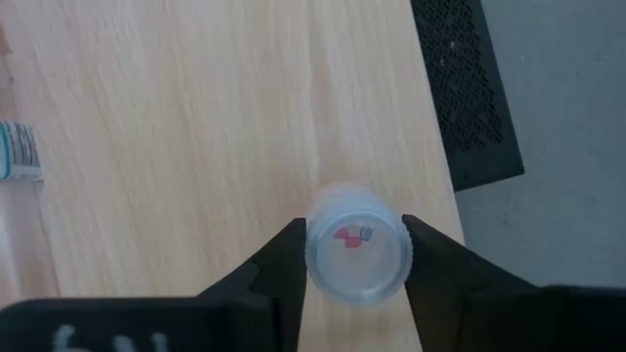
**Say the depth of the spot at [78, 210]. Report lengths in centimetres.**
approx. 15.2 cm

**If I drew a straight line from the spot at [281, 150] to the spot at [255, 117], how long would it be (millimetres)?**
approx. 20 mm

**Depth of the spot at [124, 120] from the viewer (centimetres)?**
approx. 15.3 cm

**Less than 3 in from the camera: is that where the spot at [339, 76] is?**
no

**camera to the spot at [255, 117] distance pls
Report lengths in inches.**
approx. 6.2 in

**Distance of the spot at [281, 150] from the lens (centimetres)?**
approx. 15.7 cm

